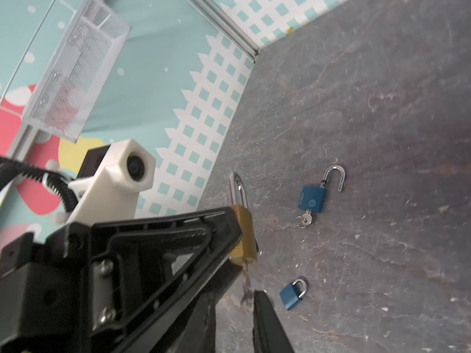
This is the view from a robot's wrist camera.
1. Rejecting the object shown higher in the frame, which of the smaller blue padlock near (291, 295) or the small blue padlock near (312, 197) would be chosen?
The smaller blue padlock.
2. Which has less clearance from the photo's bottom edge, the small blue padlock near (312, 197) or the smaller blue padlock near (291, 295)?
The smaller blue padlock.
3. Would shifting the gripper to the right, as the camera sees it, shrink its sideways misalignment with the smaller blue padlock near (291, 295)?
Yes.
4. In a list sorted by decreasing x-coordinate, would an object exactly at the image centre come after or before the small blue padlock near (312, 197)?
After.
